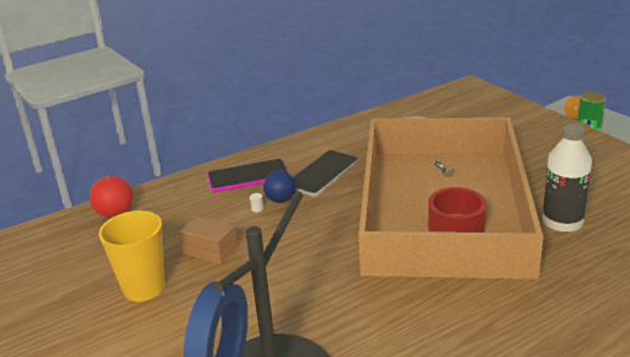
**Question:** Compare the block @ [208, 239] with the phone @ [324, 172]: which one is closer to the camera?
**Answer:** The block.

**Question:** Compare the ball @ [279, 186] with the cup @ [138, 257]: which one is closer to the camera?
**Answer:** The cup.

**Question:** Compare pixel [607, 230] with pixel [338, 142]: which one is closer to the camera?
**Answer:** Pixel [607, 230].

**Question:** Compare pixel [458, 168] with pixel [149, 127]: which one is closer to the camera?
**Answer:** Pixel [458, 168].

